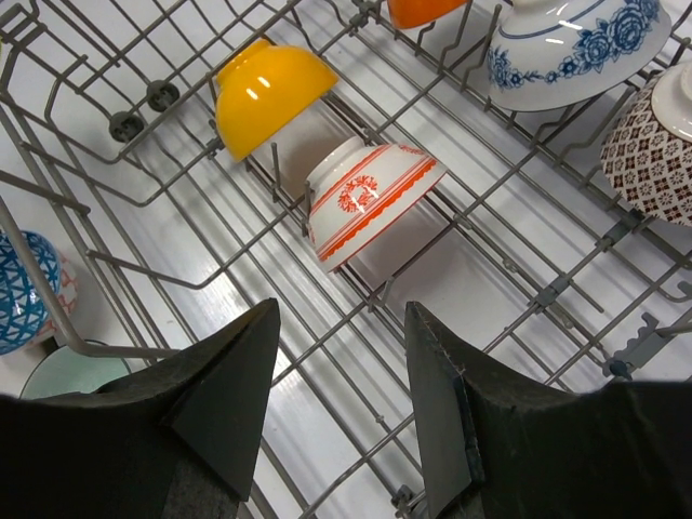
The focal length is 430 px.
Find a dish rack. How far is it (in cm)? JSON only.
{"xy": [186, 235], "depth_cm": 42.7}
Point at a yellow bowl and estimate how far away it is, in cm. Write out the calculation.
Pixel: (270, 81)
Edges: (217, 125), (308, 52)
Apparent span = √((308 − 217)² + (125 − 52)²) = 117 px
True span ≈ 9.0 cm
Depth = focal length × true span ÷ apparent span = 430 × 9.0 ÷ 117 = 33.1 cm
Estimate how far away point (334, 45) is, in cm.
45.6
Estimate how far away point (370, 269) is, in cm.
37.9
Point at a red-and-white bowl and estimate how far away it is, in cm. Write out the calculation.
Pixel: (366, 186)
Edges: (309, 233), (409, 147)
Apparent span = √((409 − 309)² + (233 − 147)²) = 132 px
True span ≈ 8.8 cm
Depth = focal length × true span ÷ apparent span = 430 × 8.8 ÷ 132 = 28.7 cm
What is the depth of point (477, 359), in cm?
9.2
